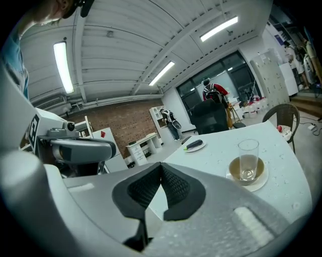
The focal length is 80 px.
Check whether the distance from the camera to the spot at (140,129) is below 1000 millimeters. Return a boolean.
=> false
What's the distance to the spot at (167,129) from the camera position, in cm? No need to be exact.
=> 344
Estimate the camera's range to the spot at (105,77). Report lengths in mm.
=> 1714
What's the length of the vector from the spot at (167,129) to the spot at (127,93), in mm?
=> 2456
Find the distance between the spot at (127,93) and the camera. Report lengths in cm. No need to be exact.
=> 318
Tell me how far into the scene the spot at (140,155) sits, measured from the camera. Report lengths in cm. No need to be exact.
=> 245
